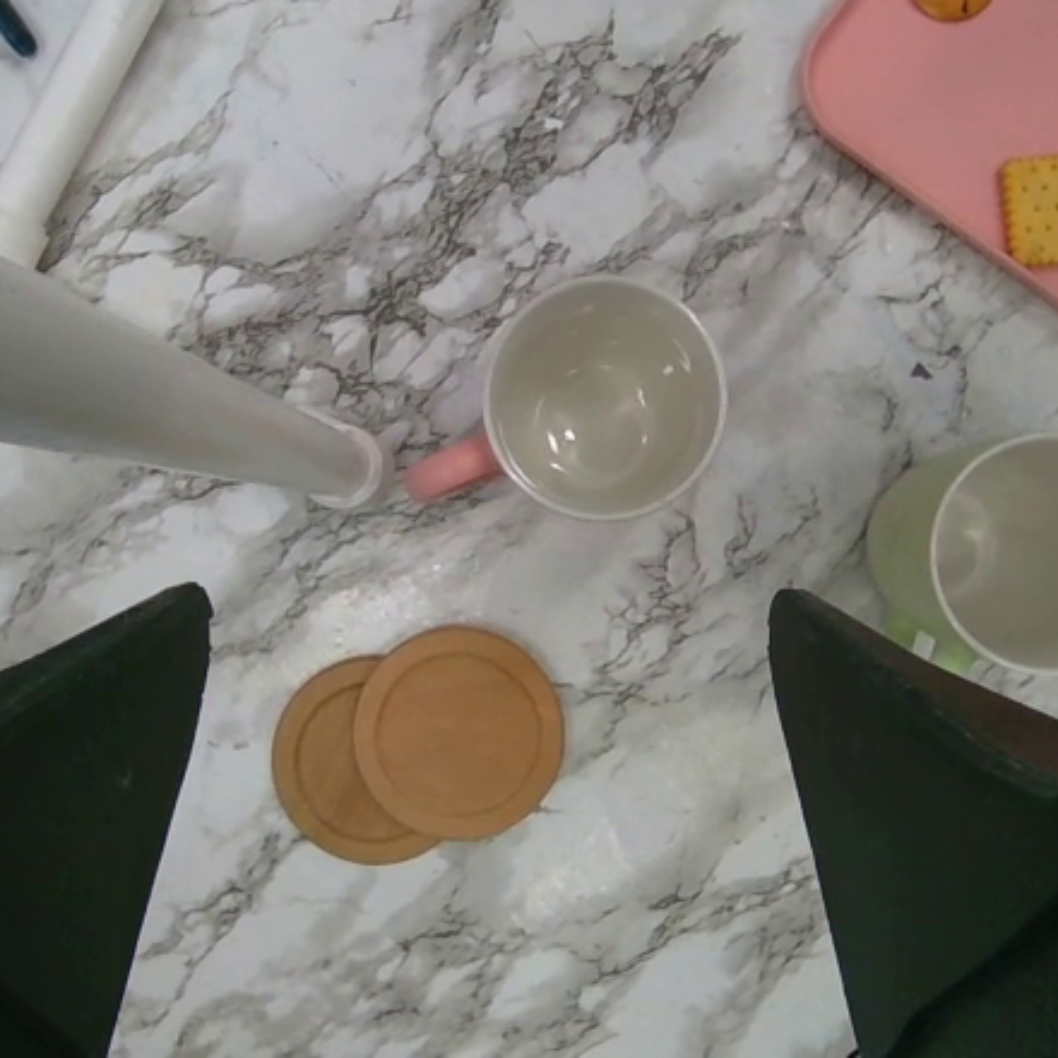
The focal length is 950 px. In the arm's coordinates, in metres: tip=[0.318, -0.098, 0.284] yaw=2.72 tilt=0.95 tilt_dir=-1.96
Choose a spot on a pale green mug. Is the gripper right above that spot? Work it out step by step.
Pale green mug: at (1020, 554)
Spot straight below the gripper: (536, 584)
Gap right in the image ≈ 0.200 m
Gap up in the image ≈ 0.013 m
Image right, in the arm's axes = (cos(yaw), sin(yaw)) = (cos(2.72), sin(2.72)) = (-0.912, 0.409)
Image up, in the arm's axes = (-sin(yaw), cos(yaw)) = (-0.409, -0.912)
Move = gap right × image right + gap up × image up = 0.200 × (-0.912, 0.409) + 0.013 × (-0.409, -0.912) = (-0.188, 0.070) m
Target = tip + move = (0.318, -0.098) + (-0.188, 0.070) = (0.130, -0.028) m
Distance to move = √((-0.188)² + 0.070²) = 0.201 m
Lined up (within 0.02 m)? 0.201 ≥ 0.02, so no
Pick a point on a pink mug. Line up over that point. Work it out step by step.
Pink mug: at (604, 383)
Spot straight below the gripper: (536, 584)
Gap right in the image ≈ 0.030 m
Gap up in the image ≈ 0.087 m
Image right, in the arm's axes = (cos(yaw), sin(yaw)) = (cos(2.72), sin(2.72)) = (-0.912, 0.409)
Image up, in the arm's axes = (-sin(yaw), cos(yaw)) = (-0.409, -0.912)
Move = gap right × image right + gap up × image up = 0.030 × (-0.912, 0.409) + 0.087 × (-0.409, -0.912) = (-0.063, -0.067) m
Target = tip + move = (0.318, -0.098) + (-0.063, -0.067) = (0.255, -0.165) m
Distance to move = √((-0.063)² + (-0.067)²) = 0.092 m
Lined up already (within 0.02 m)? 0.092 ≥ 0.02, so no
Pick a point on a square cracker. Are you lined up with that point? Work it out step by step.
Square cracker: at (1042, 186)
Spot straight below the gripper: (536, 584)
Gap right in the image ≈ 0.220 m
Gap up in the image ≈ 0.172 m
Image right, in the arm's axes = (cos(yaw), sin(yaw)) = (cos(2.72), sin(2.72)) = (-0.912, 0.409)
Image up, in the arm's axes = (-sin(yaw), cos(yaw)) = (-0.409, -0.912)
Move = gap right × image right + gap up × image up = 0.220 × (-0.912, 0.409) + 0.172 × (-0.409, -0.912) = (-0.271, -0.067) m
Target = tip + move = (0.318, -0.098) + (-0.271, -0.067) = (0.047, -0.165) m
Distance to move = √((-0.271)² + (-0.067)²) = 0.279 m
Lined up (within 0.02 m)? 0.279 ≥ 0.02, so no
